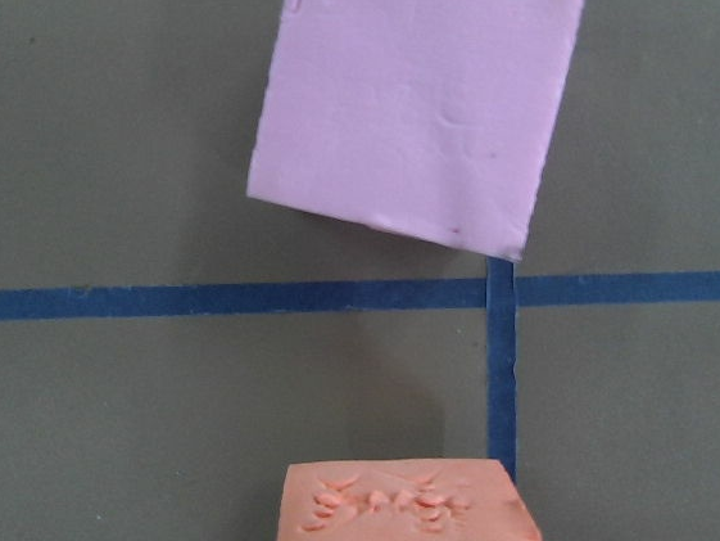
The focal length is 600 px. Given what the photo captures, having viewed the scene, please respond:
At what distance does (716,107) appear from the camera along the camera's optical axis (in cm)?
19.0

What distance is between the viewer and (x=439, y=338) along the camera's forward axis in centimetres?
19.6

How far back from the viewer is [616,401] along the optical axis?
200mm

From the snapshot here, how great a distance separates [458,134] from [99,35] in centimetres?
12.2

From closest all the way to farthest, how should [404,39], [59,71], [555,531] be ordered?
1. [404,39]
2. [59,71]
3. [555,531]

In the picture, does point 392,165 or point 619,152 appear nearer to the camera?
point 392,165

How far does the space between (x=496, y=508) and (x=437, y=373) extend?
2.29 inches

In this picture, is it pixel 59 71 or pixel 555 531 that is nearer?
pixel 59 71

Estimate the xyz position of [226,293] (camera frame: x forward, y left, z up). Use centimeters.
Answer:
(19.2, 4.3, -0.7)

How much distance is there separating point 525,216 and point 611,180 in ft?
0.252

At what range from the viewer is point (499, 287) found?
194mm

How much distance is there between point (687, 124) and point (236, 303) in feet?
0.511

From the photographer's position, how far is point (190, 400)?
195 mm

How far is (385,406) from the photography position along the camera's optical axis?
197mm

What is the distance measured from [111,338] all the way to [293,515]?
8.8cm

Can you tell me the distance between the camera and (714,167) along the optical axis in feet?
0.631

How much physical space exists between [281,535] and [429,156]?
93 millimetres

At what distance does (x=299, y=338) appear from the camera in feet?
0.637

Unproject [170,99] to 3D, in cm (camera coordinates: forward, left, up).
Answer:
(18.5, 5.9, 5.3)

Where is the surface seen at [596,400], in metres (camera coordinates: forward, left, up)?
(0.199, -0.079, -0.043)

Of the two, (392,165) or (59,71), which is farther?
(59,71)

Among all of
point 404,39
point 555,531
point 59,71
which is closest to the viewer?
point 404,39

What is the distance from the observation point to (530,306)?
19.5 cm
